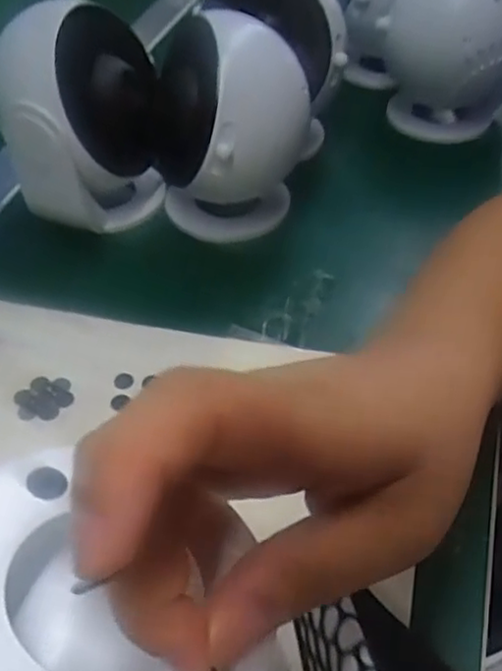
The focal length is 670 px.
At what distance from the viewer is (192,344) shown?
38.6cm

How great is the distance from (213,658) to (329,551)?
3.4cm

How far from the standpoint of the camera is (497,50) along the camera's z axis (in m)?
0.49

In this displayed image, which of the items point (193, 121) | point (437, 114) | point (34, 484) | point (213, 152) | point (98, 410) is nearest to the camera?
point (34, 484)

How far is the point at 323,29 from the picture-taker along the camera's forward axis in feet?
1.56

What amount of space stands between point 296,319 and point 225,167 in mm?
97

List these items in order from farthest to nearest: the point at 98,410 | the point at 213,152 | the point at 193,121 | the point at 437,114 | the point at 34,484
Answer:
1. the point at 437,114
2. the point at 193,121
3. the point at 213,152
4. the point at 98,410
5. the point at 34,484

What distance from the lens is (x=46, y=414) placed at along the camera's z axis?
14.08 inches

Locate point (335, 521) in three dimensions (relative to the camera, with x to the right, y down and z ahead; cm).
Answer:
(1.9, 4.3, 15.0)

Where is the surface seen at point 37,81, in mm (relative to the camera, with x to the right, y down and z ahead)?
(-118, -140, 402)

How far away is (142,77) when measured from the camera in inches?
17.84

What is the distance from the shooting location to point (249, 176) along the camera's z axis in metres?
0.42

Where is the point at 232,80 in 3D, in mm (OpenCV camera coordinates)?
(-9, -141, 393)

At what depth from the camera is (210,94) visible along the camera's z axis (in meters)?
0.42

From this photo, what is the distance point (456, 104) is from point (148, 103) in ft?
0.80

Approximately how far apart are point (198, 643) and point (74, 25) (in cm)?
37.6

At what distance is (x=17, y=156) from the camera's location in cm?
43.5

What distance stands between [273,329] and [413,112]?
28.5 cm

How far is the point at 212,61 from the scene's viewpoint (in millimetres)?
411

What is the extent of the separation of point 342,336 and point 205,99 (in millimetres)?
166

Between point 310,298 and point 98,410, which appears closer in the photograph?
point 98,410
